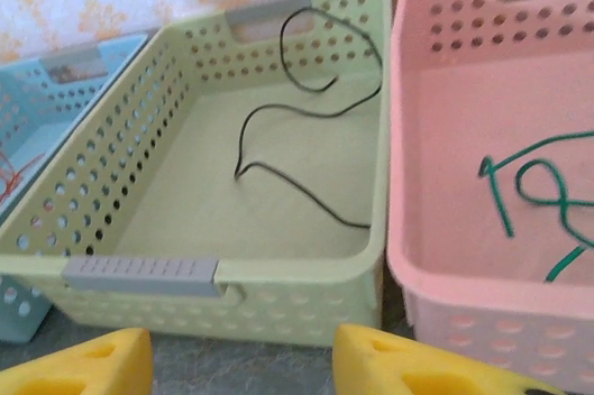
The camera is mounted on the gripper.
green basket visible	true
